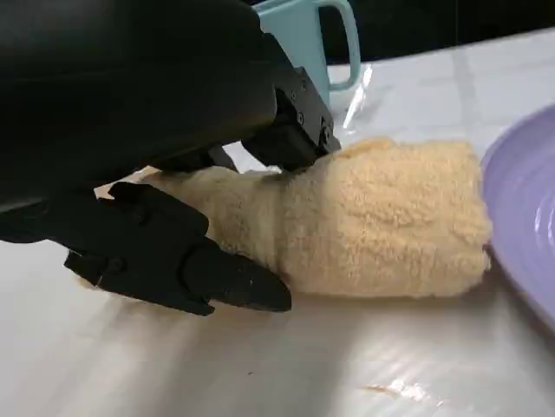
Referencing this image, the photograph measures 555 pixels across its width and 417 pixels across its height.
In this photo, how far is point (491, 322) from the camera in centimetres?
12.2

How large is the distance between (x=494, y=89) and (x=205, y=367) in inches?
11.01

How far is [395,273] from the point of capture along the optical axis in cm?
12.0

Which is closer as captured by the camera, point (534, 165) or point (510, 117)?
point (534, 165)

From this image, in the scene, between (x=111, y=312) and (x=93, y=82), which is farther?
(x=111, y=312)

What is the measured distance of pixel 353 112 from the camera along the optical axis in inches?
12.12

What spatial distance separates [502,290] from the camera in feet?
0.428

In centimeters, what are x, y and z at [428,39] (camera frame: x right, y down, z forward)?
(29.5, -34.3, 68.0)

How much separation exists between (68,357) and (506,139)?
0.791ft

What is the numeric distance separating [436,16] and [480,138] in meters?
0.570

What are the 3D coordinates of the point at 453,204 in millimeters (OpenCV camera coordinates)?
(58, -2, 114)

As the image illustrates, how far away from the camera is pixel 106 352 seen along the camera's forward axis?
0.166m

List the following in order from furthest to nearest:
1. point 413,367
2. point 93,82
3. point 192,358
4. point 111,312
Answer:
point 111,312 > point 192,358 > point 413,367 > point 93,82

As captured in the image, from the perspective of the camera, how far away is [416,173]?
4.71 inches

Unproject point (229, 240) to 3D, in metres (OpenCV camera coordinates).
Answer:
(-0.020, 0.012, 0.133)

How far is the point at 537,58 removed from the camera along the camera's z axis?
283mm

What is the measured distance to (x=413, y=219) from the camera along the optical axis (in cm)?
11.6

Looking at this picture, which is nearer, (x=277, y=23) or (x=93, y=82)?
(x=93, y=82)

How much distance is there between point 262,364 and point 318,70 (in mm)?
219

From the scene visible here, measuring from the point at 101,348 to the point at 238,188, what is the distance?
0.367 feet

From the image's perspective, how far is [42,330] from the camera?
194 millimetres

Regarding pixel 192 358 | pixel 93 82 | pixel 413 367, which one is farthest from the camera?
pixel 192 358

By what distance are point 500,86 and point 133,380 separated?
312mm
